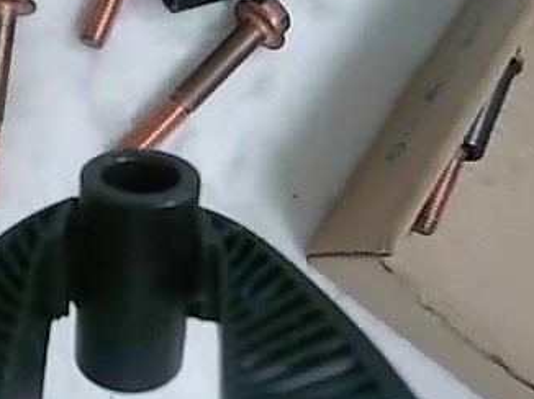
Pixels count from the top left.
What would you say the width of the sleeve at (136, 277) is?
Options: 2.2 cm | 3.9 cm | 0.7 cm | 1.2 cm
2.2 cm
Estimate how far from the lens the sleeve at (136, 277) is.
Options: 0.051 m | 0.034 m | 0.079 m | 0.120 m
0.120 m
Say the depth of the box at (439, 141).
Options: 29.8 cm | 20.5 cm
20.5 cm
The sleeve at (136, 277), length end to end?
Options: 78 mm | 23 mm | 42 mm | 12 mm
42 mm
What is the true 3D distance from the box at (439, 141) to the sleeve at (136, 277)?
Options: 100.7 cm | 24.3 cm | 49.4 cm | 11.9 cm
11.9 cm
